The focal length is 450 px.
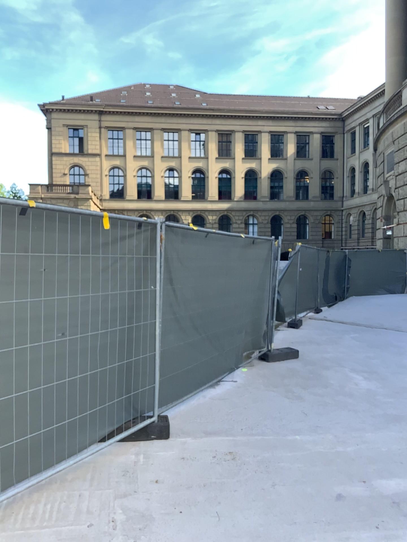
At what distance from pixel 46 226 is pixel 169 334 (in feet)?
6.66

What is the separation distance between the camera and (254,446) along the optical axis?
3.94 meters

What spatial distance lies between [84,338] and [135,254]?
877 mm

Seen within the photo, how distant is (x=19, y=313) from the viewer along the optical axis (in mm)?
3150

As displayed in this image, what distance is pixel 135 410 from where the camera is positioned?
14.2 feet

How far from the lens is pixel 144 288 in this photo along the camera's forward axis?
4.39 metres

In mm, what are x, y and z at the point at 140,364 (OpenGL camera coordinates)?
(-610, -966, -4426)

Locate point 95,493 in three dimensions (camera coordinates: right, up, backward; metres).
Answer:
(-0.73, -1.55, -3.09)

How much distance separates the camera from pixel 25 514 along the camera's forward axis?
282cm

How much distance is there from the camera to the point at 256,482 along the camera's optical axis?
331cm

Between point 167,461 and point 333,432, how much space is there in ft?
5.45

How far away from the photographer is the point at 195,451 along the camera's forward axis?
3.82 meters

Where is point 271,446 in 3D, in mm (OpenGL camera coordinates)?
(597, -1581, -3953)

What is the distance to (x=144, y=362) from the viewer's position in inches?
175

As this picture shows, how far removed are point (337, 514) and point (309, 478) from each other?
1.58 feet

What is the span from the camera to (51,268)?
331 centimetres

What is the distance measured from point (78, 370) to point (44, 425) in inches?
20.5
